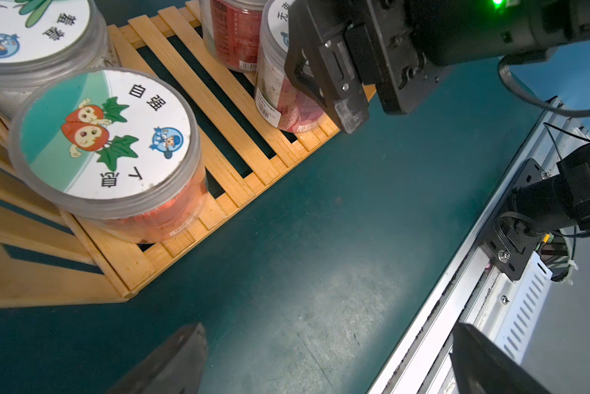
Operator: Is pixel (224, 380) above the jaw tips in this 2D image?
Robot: no
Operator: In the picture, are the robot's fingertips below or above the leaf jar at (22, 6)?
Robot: below
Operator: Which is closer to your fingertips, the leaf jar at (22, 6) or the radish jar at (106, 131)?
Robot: the radish jar
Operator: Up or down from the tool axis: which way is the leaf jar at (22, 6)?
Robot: up
